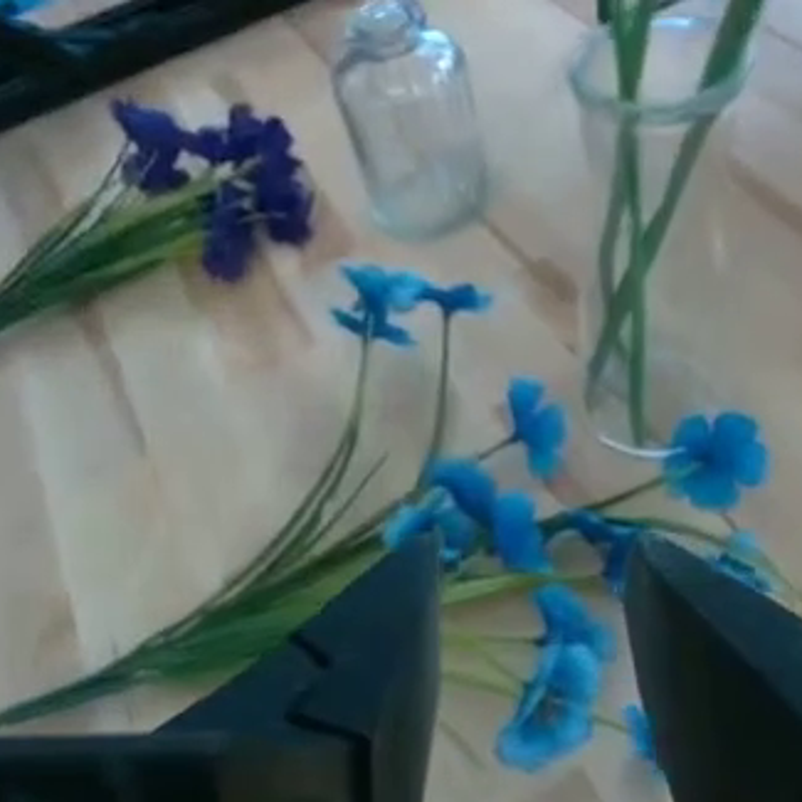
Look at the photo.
end effector tip to the bloom at <716, 465> distance (m) = 0.189
gripper advance needed to reach the vase at <667, 272> (m) = 0.162
Vertical direction from the gripper axis to the vase at <667, 272> in wrist view = up
L/R of the vase at <667, 272> w.r.t. gripper = right
